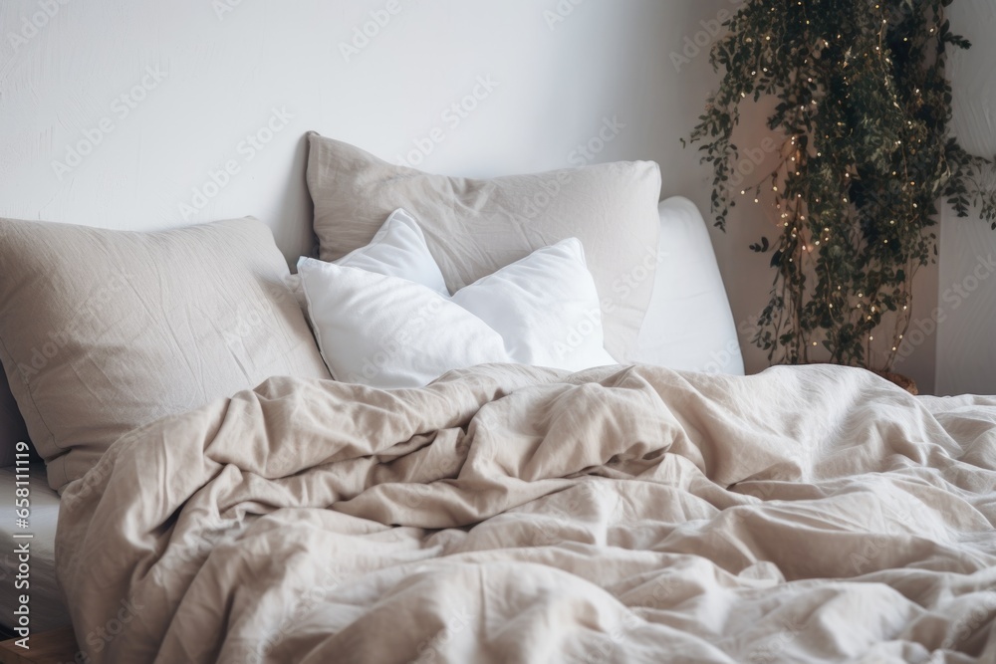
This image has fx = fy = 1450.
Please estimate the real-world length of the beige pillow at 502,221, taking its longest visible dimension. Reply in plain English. About 2.0ft.
